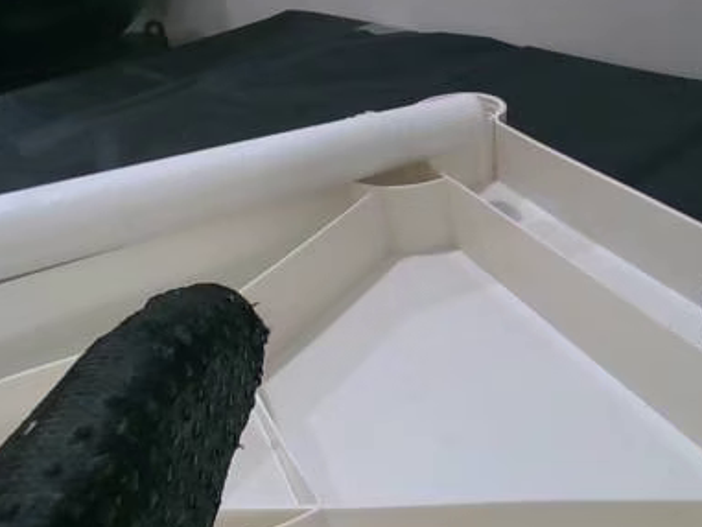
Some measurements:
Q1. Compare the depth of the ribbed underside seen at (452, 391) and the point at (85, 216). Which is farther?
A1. The point at (85, 216)

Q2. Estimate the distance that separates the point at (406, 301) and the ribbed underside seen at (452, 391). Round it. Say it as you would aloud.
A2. Six centimetres

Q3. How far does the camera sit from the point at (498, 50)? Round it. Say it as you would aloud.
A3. Sixty-two centimetres

